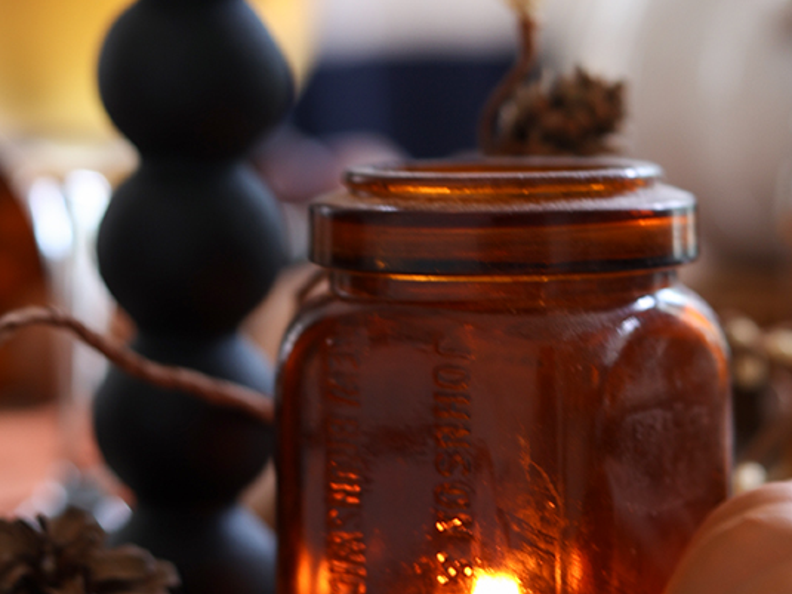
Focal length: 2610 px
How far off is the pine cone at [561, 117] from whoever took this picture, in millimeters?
478 mm

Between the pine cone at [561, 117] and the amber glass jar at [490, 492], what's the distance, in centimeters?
8.4 cm

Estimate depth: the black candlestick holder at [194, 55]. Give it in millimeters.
476 mm

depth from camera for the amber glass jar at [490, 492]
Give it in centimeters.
41.9 cm

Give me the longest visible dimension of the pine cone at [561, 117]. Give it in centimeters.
2.4 cm

